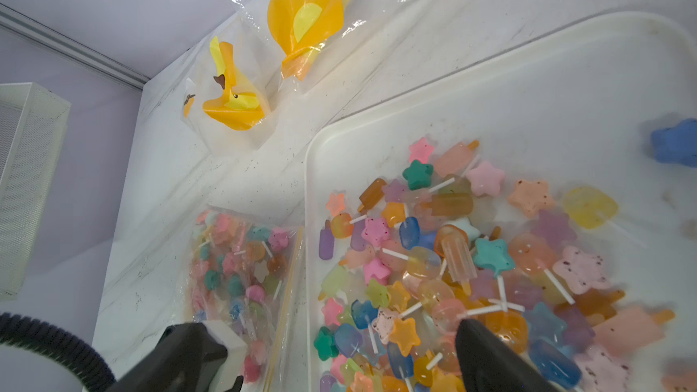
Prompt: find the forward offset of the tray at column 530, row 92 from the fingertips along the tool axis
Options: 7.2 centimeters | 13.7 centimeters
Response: 13.7 centimeters

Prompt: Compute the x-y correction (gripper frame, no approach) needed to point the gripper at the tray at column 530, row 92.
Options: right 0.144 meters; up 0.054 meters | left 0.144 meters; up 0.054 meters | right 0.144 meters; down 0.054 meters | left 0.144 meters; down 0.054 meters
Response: right 0.144 meters; up 0.054 meters

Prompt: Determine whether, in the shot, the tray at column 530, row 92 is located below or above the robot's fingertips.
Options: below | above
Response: above

